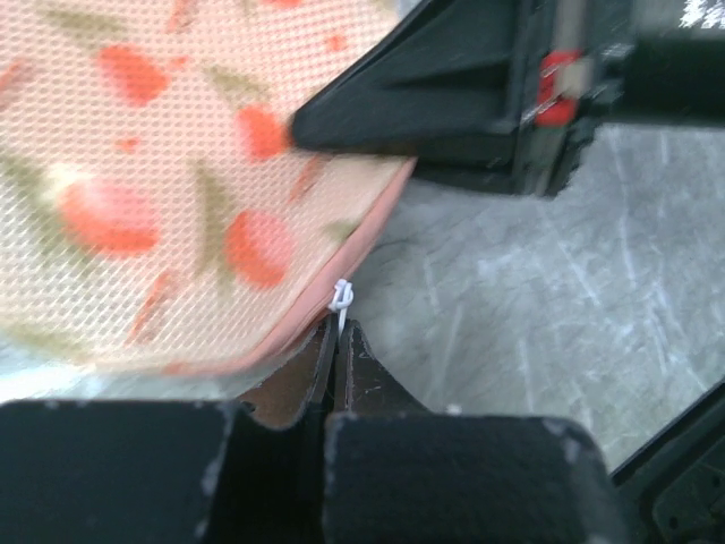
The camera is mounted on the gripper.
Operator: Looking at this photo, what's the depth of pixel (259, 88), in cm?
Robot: 15.2 cm
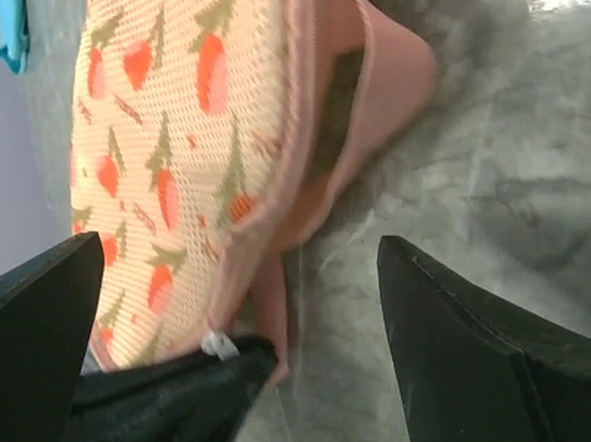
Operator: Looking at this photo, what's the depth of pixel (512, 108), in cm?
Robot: 13.6 cm
